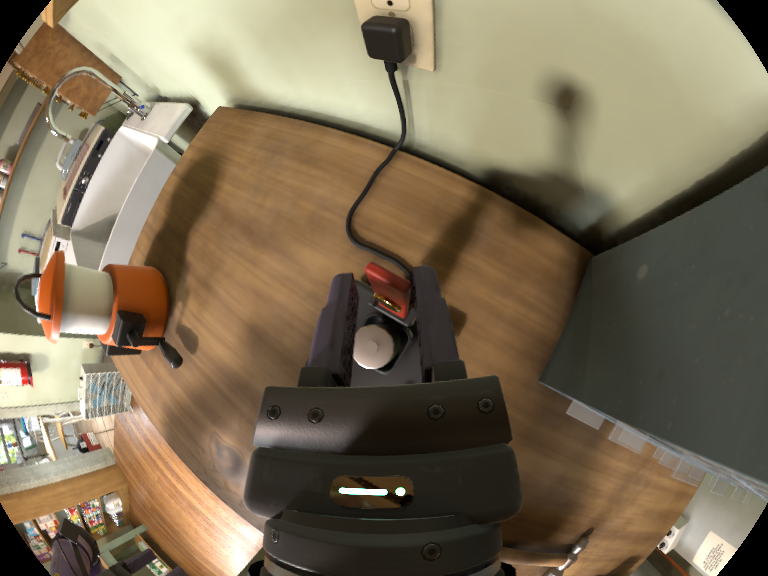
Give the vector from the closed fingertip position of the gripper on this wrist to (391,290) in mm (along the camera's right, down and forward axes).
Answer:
(3, 4, -8)

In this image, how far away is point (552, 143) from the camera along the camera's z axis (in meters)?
0.185

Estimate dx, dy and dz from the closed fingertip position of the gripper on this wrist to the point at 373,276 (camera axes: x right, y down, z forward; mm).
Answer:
(-5, -2, -14)

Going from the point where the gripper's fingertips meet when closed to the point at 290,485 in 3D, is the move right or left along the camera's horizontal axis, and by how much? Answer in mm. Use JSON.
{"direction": "left", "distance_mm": 23}

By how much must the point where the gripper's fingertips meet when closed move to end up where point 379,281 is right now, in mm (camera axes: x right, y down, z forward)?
(-2, 0, -11)

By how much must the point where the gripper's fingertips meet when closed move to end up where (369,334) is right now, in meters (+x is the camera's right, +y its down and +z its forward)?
(-0.011, 0.037, 0.062)

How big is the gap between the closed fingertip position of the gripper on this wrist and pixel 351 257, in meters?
0.170

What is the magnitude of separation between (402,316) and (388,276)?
0.224 ft

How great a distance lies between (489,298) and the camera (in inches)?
10.48

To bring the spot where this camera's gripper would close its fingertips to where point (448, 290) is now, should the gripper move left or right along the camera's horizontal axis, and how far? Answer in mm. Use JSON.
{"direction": "right", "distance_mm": 68}

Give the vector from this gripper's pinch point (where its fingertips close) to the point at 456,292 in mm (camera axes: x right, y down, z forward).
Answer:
(76, 8, 142)

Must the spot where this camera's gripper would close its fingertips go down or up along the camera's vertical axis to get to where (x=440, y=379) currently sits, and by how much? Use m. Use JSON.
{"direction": "down", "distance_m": 0.031}

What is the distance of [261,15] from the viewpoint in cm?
15.8

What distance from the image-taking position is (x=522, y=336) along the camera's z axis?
0.838ft

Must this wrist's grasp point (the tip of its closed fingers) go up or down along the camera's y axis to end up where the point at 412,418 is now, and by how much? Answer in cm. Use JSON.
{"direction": "down", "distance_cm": 3.5}

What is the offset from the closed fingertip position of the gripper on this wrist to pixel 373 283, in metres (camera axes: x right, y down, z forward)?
(-0.006, 0.001, 0.000)

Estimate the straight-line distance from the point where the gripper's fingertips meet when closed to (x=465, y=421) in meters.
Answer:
0.083

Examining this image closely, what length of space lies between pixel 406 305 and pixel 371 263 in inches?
1.47

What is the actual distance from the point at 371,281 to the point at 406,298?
0.019 m

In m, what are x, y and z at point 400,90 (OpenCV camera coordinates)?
(0.018, -0.210, 0.228)
